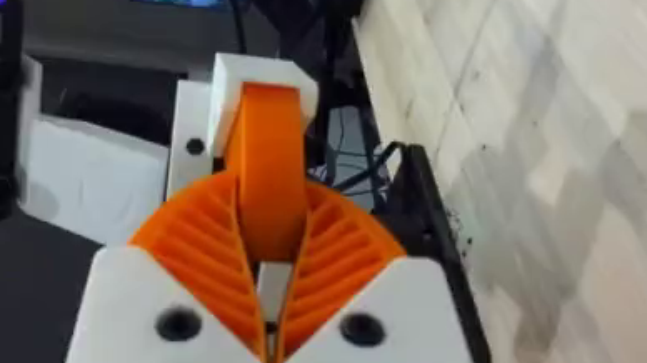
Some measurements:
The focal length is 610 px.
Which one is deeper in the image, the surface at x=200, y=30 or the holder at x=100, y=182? the surface at x=200, y=30
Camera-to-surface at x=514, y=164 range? 37.6 cm
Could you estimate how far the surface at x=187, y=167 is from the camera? 26.2 cm
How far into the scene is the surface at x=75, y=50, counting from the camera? 321.1 cm
